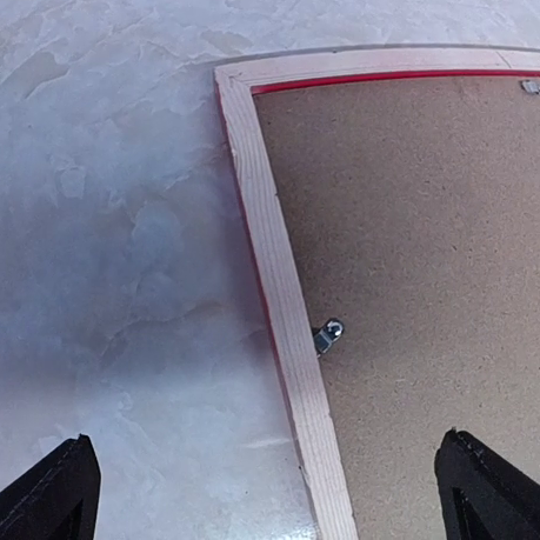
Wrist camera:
Query: Is the robot's tool lined up with the metal clip at (324, 337), allowing 20 millimeters of error? (yes/no)
Result: no
Query: Please tell me the depth of the metal clip at (324, 337) as seen from the camera. Tell me briefly.
Result: About 185 millimeters from the camera.
